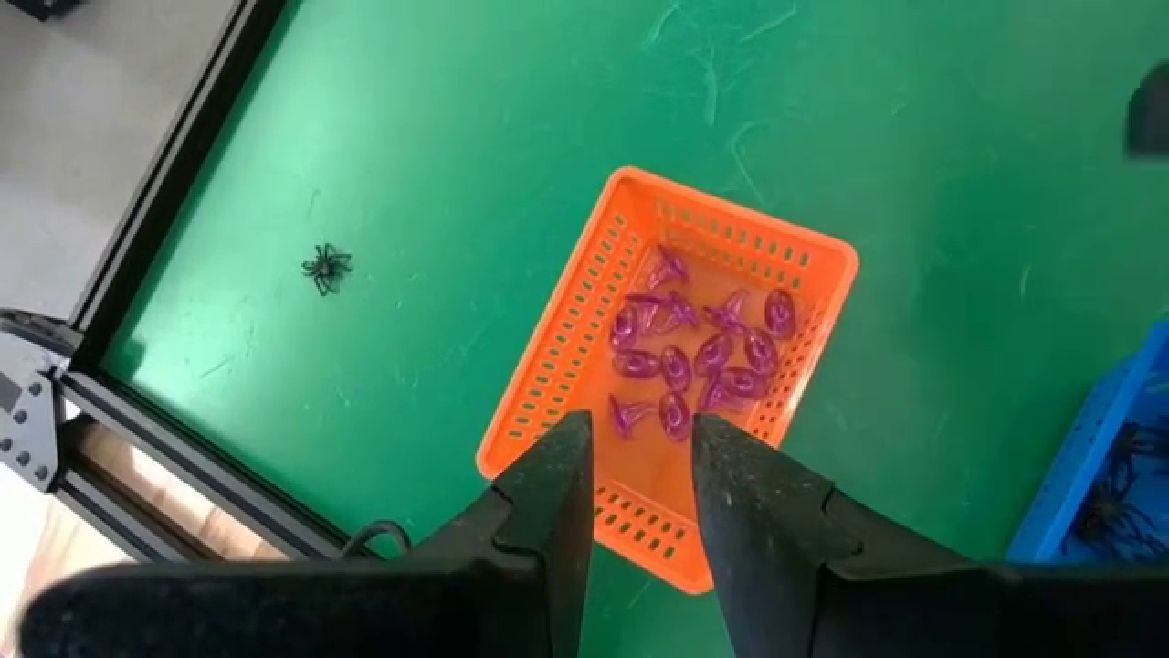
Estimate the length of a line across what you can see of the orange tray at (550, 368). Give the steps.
Actual size ≈ 11.2 cm
Edges: (545, 311), (788, 429)
Size in the image = √((788 − 545)² + (429 − 311)²) = 270 px
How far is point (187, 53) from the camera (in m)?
1.449
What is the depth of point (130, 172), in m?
1.444
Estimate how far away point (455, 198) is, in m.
0.355
